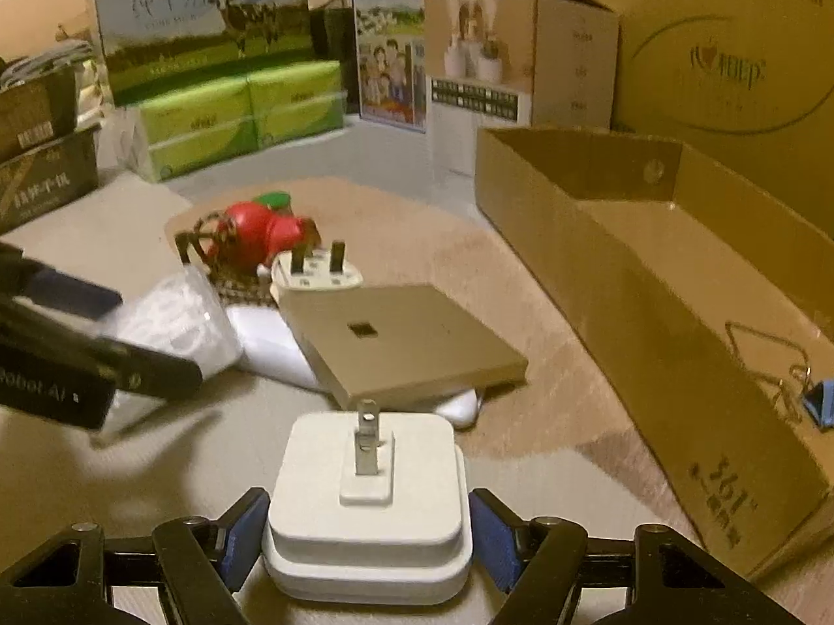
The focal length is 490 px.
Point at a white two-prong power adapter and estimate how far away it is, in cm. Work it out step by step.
Pixel: (368, 507)
Edge pixels: (271, 499), (468, 508)
Span in the image = sqrt((468 - 271)^2 + (508 - 499)^2) = 197 px
Real span: about 5.0 cm
Distance = focal length * real span / span in the image = 490 * 5.0 / 197 = 12.4 cm
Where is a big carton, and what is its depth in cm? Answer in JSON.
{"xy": [179, 13], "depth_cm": 42.1}
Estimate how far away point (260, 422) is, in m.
0.210
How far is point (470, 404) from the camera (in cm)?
19.7
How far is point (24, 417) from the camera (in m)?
0.218
